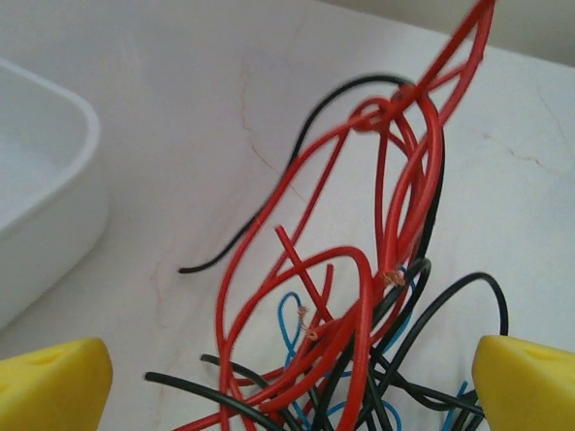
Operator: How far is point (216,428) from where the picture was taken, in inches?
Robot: The depth is 6.2 in.
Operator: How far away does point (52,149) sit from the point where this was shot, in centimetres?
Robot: 22.9 cm from the camera.
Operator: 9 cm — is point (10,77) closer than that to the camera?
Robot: No
